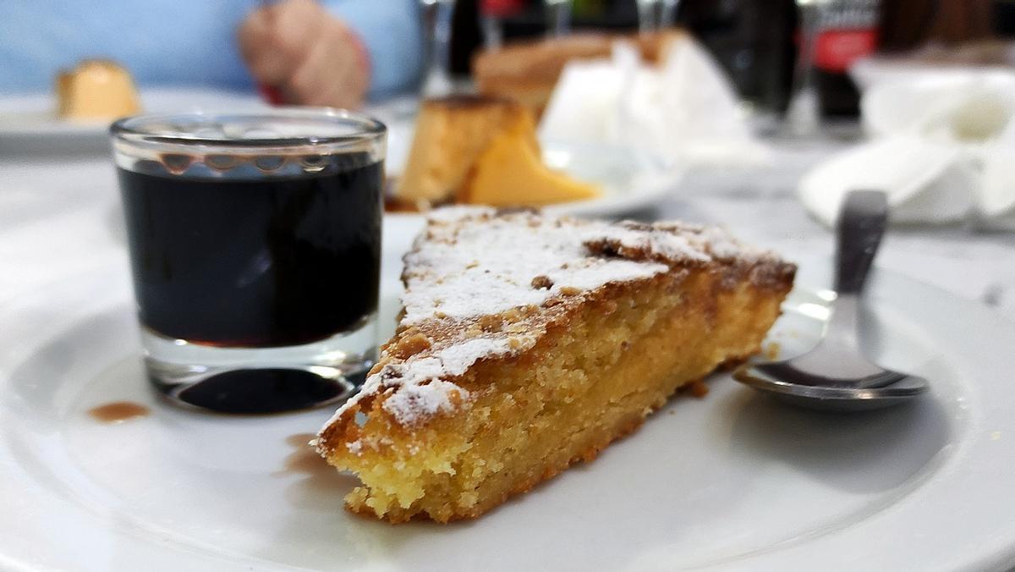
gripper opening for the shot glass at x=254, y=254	0.058 metres
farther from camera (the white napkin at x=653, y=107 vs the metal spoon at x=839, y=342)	The white napkin
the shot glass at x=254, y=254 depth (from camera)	0.233 metres
